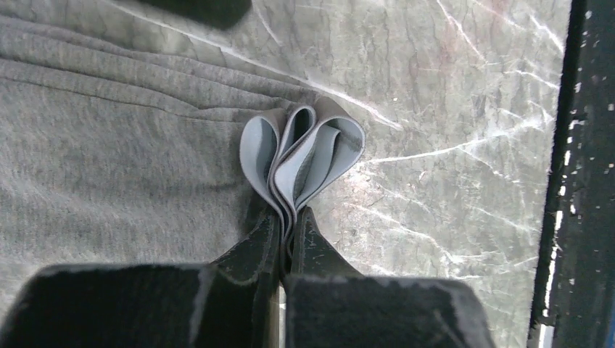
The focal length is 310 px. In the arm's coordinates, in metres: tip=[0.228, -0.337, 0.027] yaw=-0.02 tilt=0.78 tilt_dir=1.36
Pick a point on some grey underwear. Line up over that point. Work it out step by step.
Grey underwear: at (109, 145)
Spot straight below the gripper: (289, 204)
Error right in the image ≈ -0.080 m
Error up in the image ≈ 0.030 m
Image right, in the arm's axes = (cos(yaw), sin(yaw)) = (cos(-0.02), sin(-0.02)) = (1.000, -0.020)
Image up, in the arm's axes = (-sin(yaw), cos(yaw)) = (0.020, 1.000)
Move = error right × image right + error up × image up = -0.080 × (1.000, -0.020) + 0.030 × (0.020, 1.000) = (-0.079, 0.032) m
New position = tip + move = (0.228, -0.337) + (-0.079, 0.032) = (0.149, -0.305) m
Distance to move = √((-0.079)² + 0.032²) = 0.085 m
Lined up to begin with (within 0.02 m)? 0.085 ≥ 0.02, so no
